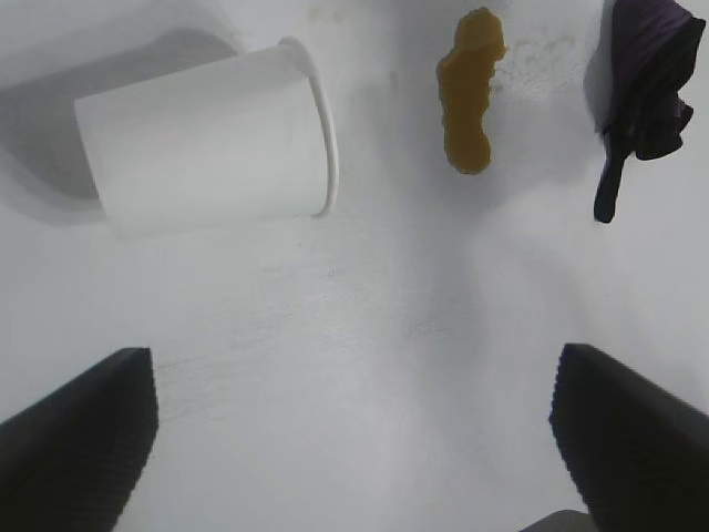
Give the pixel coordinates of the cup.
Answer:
(205, 137)

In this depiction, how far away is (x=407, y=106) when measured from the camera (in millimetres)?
277

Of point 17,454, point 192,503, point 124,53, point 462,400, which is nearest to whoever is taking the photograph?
point 17,454

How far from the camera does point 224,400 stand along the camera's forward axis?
0.255 meters

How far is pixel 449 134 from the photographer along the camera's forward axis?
0.290 metres

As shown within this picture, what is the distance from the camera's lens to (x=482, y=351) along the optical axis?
0.332 m

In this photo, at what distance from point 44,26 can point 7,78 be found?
2.2cm

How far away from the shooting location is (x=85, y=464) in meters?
0.095

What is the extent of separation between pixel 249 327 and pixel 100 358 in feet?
0.200

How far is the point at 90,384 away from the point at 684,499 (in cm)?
9.5

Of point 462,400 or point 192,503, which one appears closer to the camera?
point 192,503

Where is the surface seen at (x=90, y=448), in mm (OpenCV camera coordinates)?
(-45, 33, 96)

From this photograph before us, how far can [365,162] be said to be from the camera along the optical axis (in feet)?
0.889

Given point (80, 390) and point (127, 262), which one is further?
point (127, 262)

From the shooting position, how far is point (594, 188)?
357 mm

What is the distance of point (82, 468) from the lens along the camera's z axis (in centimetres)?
9.4

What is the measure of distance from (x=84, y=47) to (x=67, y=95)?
1.8 cm

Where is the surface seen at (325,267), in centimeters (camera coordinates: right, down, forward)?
(-1.7, 0.8, 27.0)
